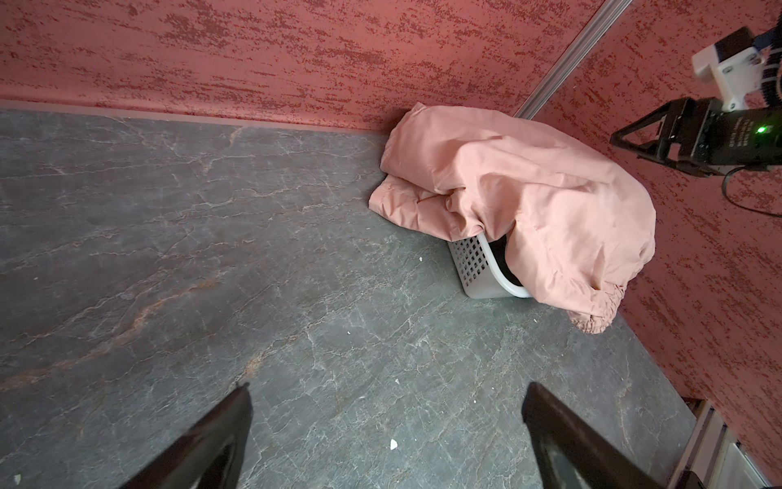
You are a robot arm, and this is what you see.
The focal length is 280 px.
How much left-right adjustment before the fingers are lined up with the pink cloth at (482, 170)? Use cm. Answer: right by 13.9
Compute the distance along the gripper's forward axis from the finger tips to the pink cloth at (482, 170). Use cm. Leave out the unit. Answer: 32.9
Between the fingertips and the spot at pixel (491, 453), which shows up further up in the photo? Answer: the fingertips
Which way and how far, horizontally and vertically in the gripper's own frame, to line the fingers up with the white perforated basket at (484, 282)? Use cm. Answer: right by 14.5, down by 14.0
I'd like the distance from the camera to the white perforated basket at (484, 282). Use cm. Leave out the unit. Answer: 40.0
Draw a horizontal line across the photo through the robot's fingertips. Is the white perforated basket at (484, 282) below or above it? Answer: above
